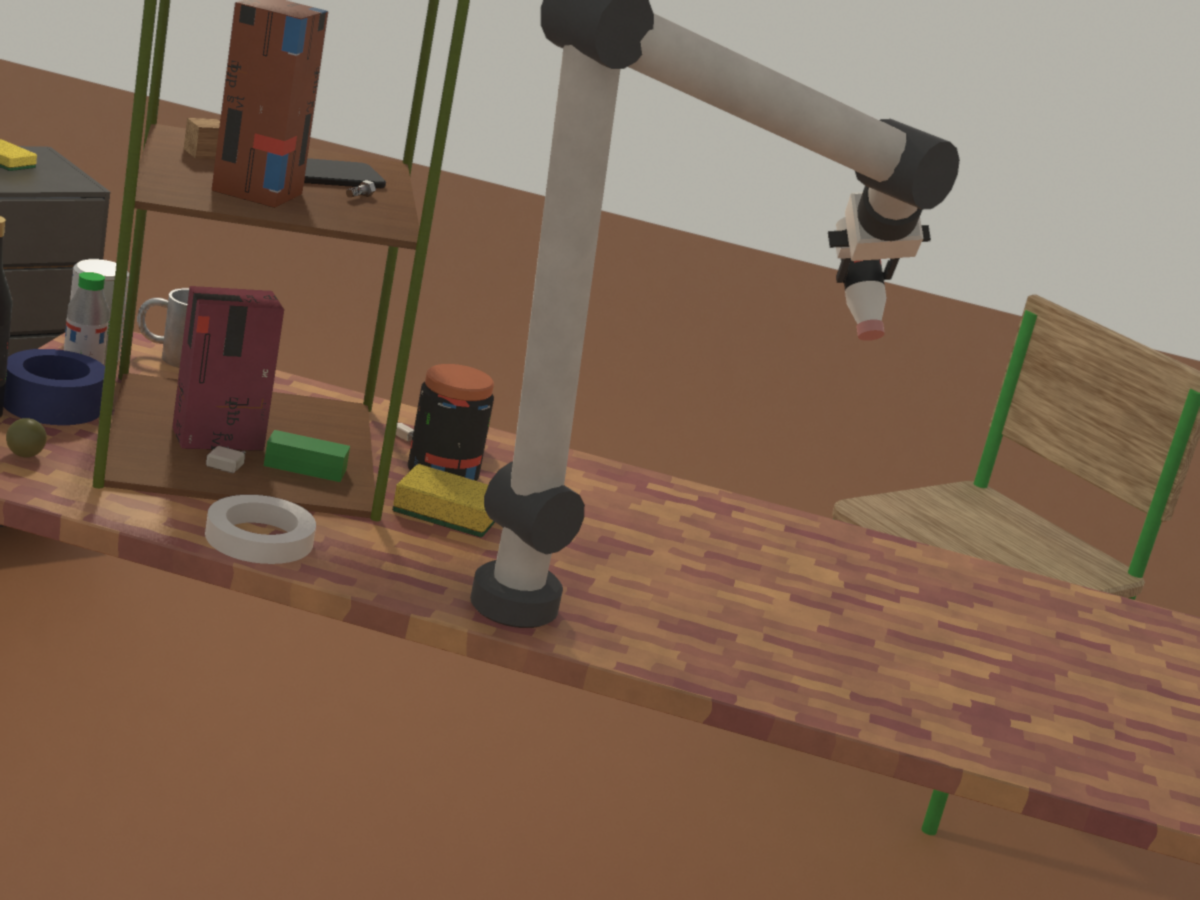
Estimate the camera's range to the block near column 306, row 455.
The photo places the block near column 306, row 455 at a depth of 2.15 m.

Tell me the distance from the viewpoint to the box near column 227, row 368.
Seen from the camera, the box near column 227, row 368 lies at a depth of 2.14 m.

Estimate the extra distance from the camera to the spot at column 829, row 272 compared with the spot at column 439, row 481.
The spot at column 829, row 272 is farther from the camera than the spot at column 439, row 481 by 4.49 m.

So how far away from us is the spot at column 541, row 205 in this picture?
The camera sees the spot at column 541, row 205 at a depth of 6.71 m.

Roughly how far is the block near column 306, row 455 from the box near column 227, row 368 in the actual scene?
The real-world distance between the block near column 306, row 455 and the box near column 227, row 368 is approximately 0.13 m.

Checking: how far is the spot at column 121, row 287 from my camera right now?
The distance between the lens and the spot at column 121, row 287 is 1.96 m.

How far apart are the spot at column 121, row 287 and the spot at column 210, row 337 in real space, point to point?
As the crow flies, the spot at column 121, row 287 to the spot at column 210, row 337 is 0.17 m.

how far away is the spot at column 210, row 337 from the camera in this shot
The spot at column 210, row 337 appears at a camera distance of 2.12 m.

